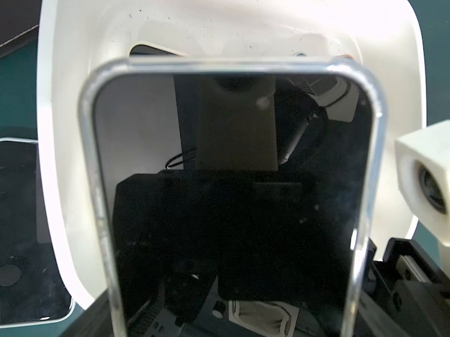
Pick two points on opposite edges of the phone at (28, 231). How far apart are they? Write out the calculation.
Real span ≈ 15.2 cm
Endpoints: (21, 326), (35, 140)
Span in pixels = sqrt((35 - 21)^2 + (326 - 140)^2) = 187 px
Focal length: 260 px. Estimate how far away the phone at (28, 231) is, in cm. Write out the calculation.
Depth = focal length * real span / span in pixels = 260 * 15.2 / 187 = 21.1 cm
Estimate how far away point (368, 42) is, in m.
0.319
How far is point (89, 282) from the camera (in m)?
0.186
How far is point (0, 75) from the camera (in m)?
0.220
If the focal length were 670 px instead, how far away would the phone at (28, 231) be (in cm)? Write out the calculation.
Depth = focal length * real span / span in pixels = 670 * 15.2 / 187 = 54.5 cm
